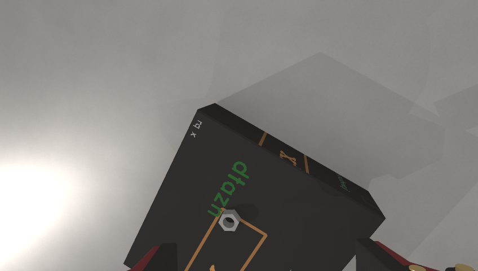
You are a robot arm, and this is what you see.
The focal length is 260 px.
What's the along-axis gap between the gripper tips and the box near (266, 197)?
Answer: 2.1 cm.
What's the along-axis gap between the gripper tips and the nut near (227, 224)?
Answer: 2.6 cm.
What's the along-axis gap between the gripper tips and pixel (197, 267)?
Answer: 3.9 cm.
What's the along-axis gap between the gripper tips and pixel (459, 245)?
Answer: 3.9 cm.
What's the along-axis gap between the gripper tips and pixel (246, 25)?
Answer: 3.6 cm.
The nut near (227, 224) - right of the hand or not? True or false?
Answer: False.
